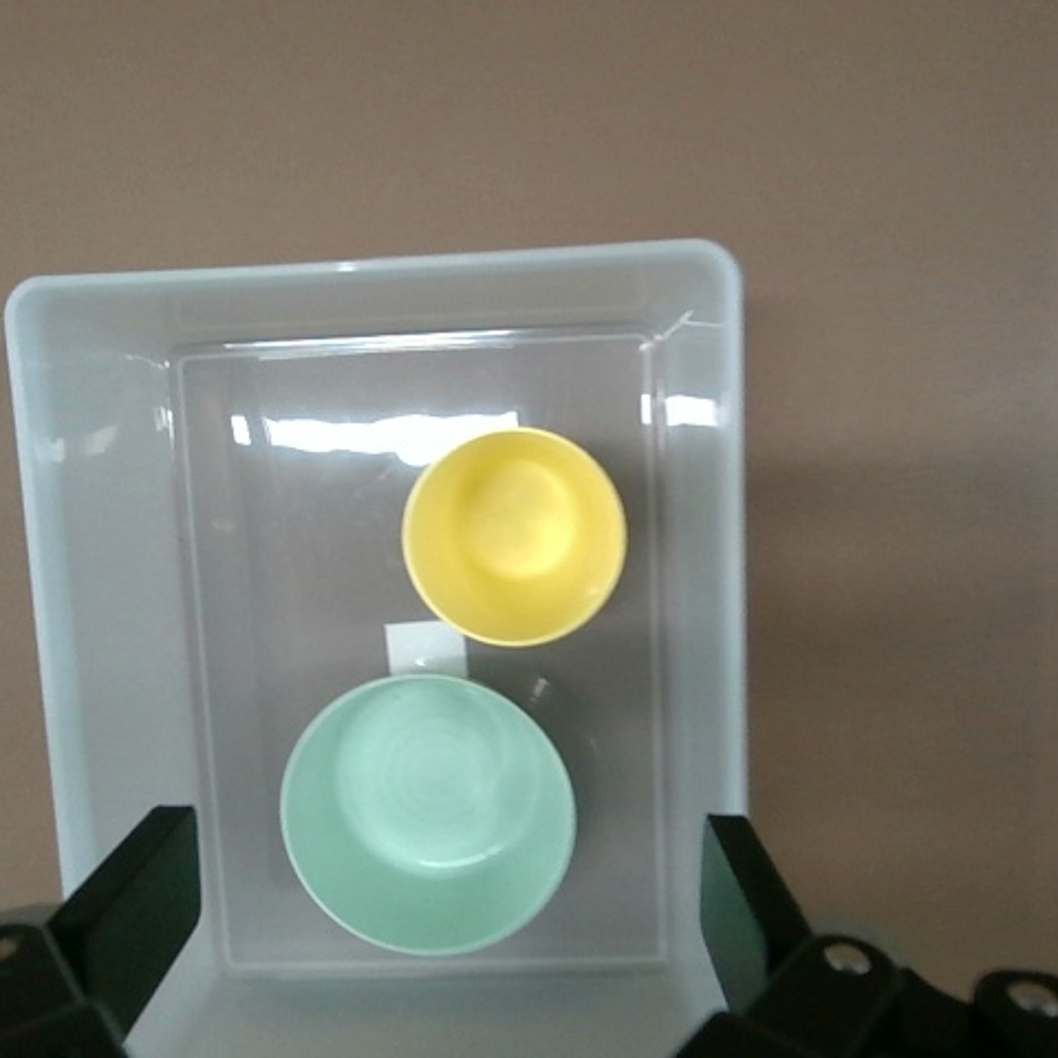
[request] Estimate the real-world distance between the bowl seen at (428,814) and the cup seen at (516,536). Roughly is fine.
[reply] ~0.14 m.
[request] Can I get the width of the bowl? Roughly is fine.
[reply] ~0.12 m.
[request] camera to the cup distance pls
Roughly is fine.
[reply] ~0.38 m.
